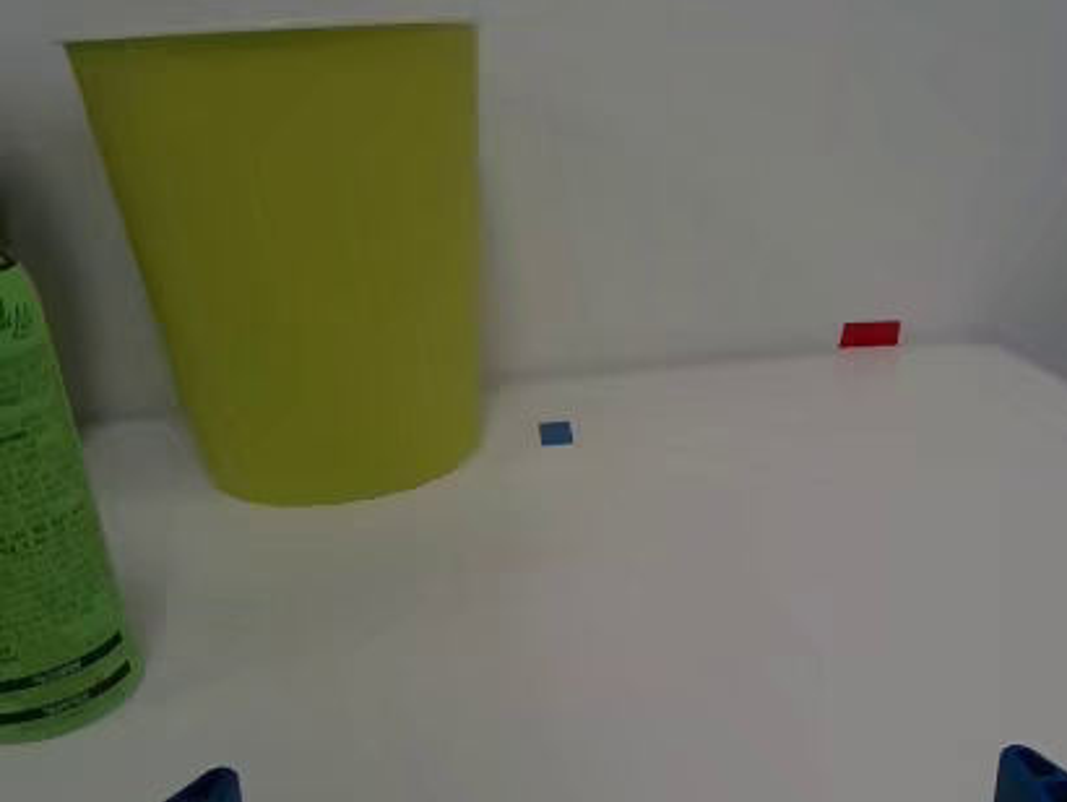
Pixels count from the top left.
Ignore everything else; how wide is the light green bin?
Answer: Approx. 16.8 centimetres.
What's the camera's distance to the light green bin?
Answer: Approx. 47.1 centimetres.
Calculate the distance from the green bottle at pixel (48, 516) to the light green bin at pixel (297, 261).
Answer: Approx. 18.2 centimetres.
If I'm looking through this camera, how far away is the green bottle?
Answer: Approx. 33.6 centimetres.
